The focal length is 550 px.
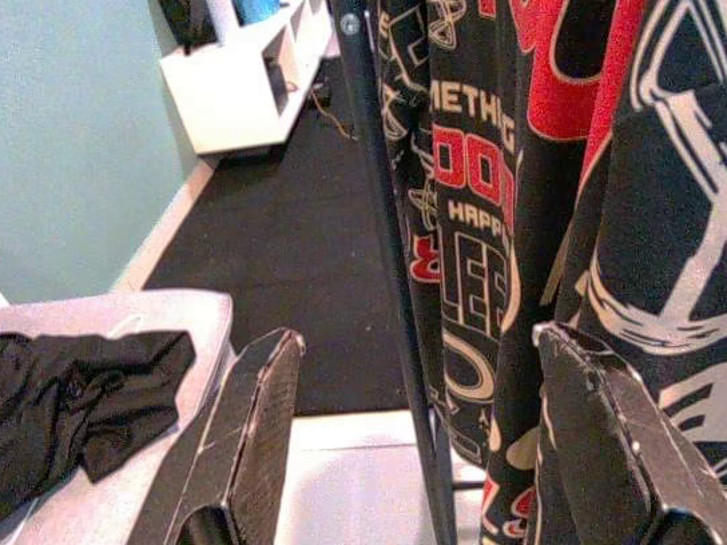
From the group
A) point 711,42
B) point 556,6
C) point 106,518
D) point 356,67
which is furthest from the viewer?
point 106,518

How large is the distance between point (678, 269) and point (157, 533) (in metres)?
0.091

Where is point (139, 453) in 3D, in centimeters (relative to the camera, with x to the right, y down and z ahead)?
(-28.9, 23.5, 70.7)

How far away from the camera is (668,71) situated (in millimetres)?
84

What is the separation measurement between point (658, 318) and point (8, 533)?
777 mm

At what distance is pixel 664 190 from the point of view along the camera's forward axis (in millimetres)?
89

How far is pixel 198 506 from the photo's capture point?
0.218ft

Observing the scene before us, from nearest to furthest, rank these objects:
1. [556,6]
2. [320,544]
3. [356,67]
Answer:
[556,6] < [356,67] < [320,544]

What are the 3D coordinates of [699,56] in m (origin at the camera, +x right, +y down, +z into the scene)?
(0.052, -0.033, 0.081)

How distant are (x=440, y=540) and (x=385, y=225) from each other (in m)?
0.480

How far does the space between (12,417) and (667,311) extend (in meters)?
0.755

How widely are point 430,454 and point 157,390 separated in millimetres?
392

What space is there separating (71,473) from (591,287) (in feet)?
2.460

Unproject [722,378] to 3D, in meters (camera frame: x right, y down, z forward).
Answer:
(0.072, 0.021, 0.103)

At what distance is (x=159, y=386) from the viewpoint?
29.53 inches

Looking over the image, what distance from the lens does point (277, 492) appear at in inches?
3.42

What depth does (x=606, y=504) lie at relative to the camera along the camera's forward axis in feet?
0.250

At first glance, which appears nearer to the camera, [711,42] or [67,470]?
[711,42]

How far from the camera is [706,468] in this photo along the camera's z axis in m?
0.068

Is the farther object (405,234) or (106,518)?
(106,518)

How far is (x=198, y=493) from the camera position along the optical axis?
0.068 meters

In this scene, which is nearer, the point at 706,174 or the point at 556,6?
the point at 706,174

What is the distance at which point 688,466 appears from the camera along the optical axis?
0.068 meters
